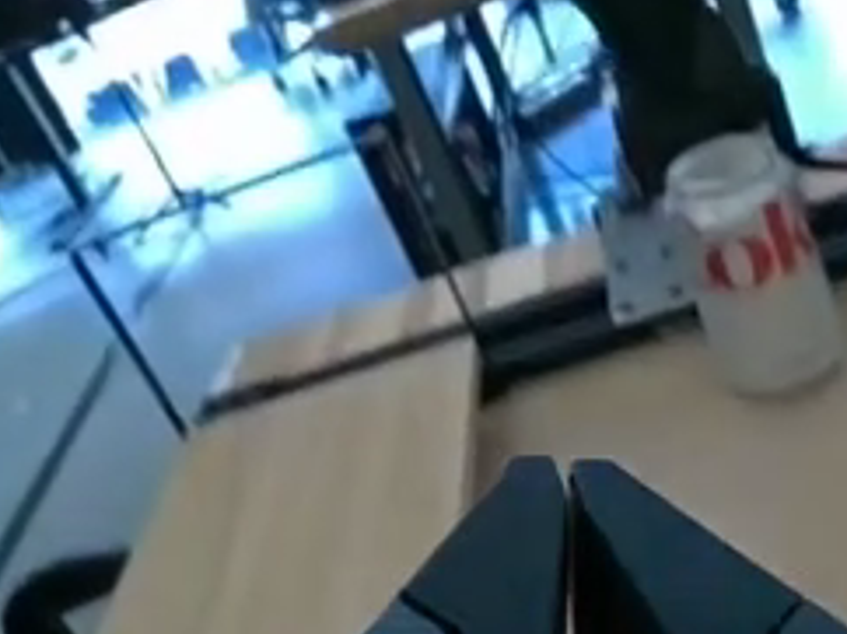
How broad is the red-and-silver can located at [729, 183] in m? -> Around 0.061 m
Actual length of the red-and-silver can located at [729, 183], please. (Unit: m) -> Around 0.131 m
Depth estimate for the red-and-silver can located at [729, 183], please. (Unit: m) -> Around 0.545 m
